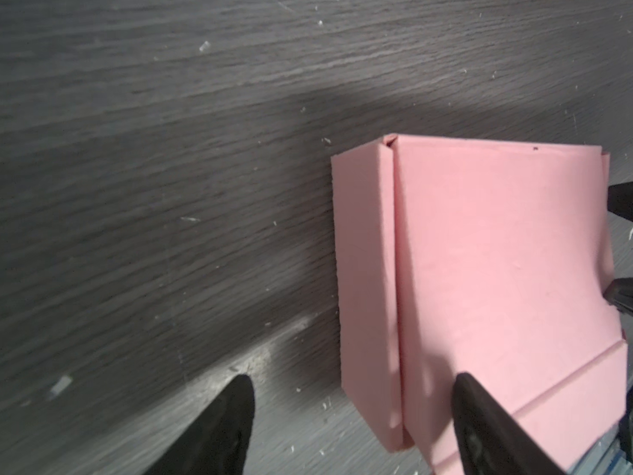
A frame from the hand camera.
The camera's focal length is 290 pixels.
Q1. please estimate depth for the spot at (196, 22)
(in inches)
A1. 4.1 inches

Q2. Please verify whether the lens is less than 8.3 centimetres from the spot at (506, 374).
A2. no

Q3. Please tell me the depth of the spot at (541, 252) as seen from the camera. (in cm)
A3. 11.4 centimetres

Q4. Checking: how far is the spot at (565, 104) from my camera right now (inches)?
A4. 7.3 inches

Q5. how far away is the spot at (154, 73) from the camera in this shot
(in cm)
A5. 10.1 centimetres

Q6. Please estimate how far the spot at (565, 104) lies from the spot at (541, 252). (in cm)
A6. 14.6 centimetres

